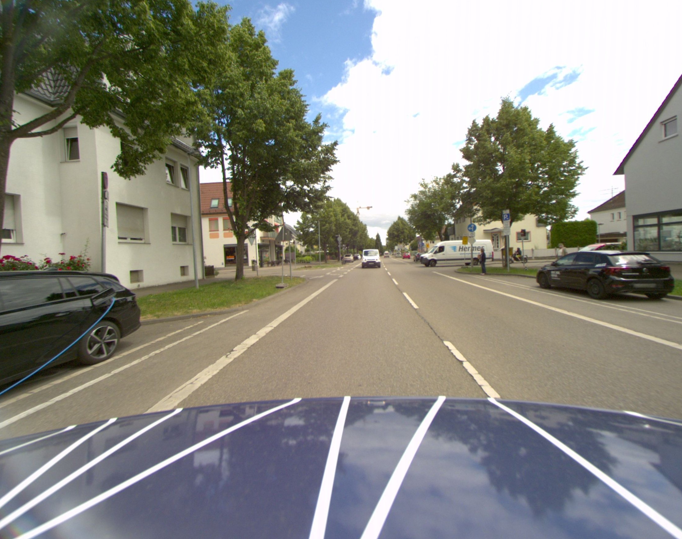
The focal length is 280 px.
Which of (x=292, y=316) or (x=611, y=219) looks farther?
(x=611, y=219)

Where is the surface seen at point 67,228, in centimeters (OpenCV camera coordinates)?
(-1085, -165, 1140)

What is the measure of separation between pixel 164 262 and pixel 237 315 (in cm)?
922

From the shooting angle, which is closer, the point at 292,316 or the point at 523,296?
the point at 292,316

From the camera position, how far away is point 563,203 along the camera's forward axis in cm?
1563

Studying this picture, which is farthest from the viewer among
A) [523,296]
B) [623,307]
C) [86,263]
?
[86,263]

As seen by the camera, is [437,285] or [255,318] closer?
[255,318]

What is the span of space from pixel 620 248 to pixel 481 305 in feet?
73.6

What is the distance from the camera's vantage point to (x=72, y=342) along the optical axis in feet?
13.2

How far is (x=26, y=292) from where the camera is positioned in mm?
3632

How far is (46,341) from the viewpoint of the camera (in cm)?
372

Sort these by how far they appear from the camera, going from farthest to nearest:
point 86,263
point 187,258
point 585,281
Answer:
point 187,258 > point 86,263 > point 585,281

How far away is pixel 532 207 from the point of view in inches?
688

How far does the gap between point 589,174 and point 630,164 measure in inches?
159

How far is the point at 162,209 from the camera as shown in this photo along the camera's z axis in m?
14.6

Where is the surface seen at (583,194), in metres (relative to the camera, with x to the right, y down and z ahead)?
(15.44, -4.76, 17.18)

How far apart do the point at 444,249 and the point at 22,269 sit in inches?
1126

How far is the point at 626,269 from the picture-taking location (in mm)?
7530

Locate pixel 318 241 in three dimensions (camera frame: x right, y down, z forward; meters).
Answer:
(-3.19, -4.19, 40.58)

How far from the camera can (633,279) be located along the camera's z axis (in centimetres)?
740

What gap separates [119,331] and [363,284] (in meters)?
11.5

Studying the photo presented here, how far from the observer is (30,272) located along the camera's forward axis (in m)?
9.19

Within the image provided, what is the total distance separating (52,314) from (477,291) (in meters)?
11.9
